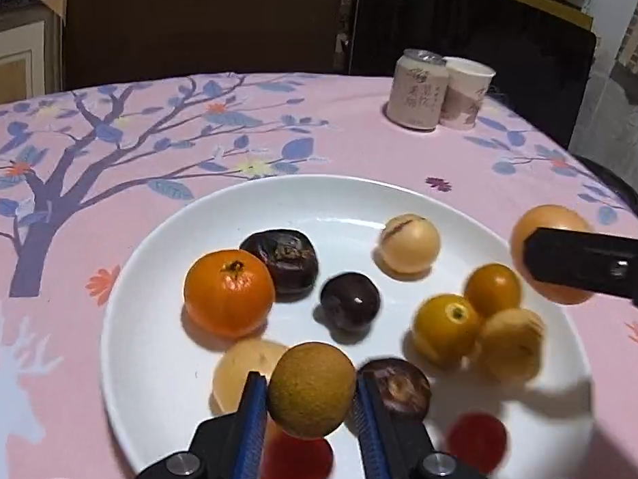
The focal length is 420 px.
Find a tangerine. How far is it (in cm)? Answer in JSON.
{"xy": [227, 290], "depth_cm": 19.4}
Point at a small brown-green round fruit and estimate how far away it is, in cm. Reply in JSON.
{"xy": [311, 389], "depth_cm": 11.2}
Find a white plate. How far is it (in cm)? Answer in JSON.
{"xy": [348, 201], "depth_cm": 29.4}
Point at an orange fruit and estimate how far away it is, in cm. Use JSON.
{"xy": [554, 217], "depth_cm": 13.6}
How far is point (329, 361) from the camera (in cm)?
11.6
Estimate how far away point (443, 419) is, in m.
0.197
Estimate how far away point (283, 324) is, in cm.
23.0
